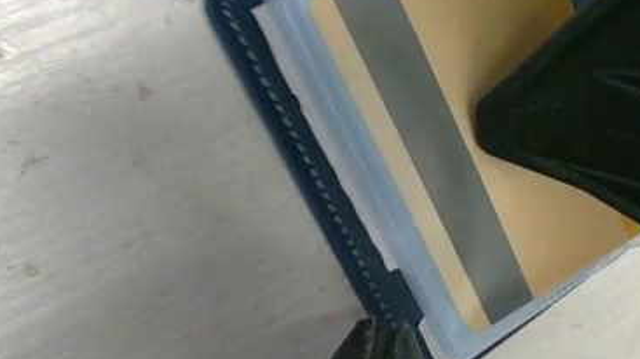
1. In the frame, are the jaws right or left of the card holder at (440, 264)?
left
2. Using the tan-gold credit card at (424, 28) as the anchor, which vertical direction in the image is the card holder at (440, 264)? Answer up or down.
down
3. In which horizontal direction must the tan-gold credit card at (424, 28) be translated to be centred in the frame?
left
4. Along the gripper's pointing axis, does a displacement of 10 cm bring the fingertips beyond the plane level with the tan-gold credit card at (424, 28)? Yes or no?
Yes
